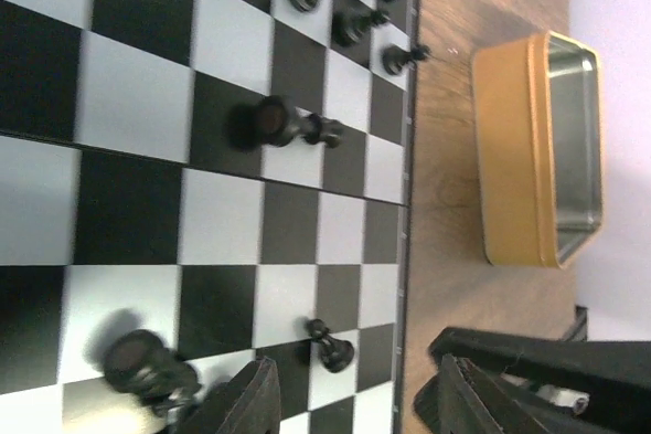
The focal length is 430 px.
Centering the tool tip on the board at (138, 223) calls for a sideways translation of 7 cm to the left.
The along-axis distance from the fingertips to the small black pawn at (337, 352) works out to 7 cm.
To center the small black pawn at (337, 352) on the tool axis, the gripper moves 1 cm to the left and 5 cm down.
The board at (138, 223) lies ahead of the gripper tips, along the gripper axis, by 5 cm.
